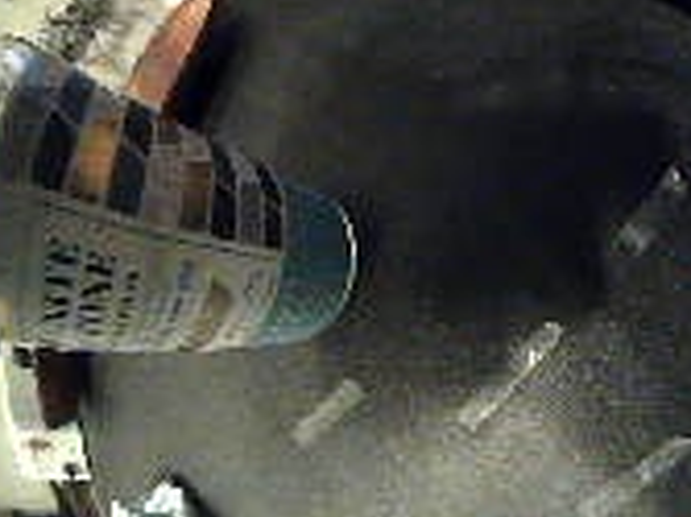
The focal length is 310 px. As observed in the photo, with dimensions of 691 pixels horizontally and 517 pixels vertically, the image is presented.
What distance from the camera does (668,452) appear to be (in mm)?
58

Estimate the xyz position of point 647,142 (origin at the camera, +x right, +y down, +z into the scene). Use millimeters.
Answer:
(104, -39, 70)

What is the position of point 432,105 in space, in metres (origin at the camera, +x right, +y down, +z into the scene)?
(0.036, -0.068, 0.124)

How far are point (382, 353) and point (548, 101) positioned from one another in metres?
0.12

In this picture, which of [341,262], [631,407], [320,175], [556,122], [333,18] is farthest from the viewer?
[333,18]

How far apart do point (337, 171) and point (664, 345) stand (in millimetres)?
154

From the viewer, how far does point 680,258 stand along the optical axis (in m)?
0.06

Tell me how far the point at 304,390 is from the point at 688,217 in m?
0.17

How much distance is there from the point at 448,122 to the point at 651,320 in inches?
4.36

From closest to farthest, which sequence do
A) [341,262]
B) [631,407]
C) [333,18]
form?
[631,407], [341,262], [333,18]

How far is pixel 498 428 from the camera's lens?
95mm

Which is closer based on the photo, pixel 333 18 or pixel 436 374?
pixel 436 374

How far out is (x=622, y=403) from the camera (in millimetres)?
71

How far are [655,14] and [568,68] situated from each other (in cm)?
5.8

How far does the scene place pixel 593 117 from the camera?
0.08 meters

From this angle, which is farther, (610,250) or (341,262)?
(341,262)

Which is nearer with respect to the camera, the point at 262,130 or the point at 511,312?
the point at 511,312

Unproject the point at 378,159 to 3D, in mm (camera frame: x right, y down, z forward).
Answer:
(14, -45, 137)

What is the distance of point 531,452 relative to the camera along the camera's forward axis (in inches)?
3.44

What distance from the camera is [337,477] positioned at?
0.13m

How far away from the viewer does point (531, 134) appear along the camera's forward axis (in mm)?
97

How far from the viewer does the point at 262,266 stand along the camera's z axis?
0.10m

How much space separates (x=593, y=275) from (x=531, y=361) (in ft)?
0.12
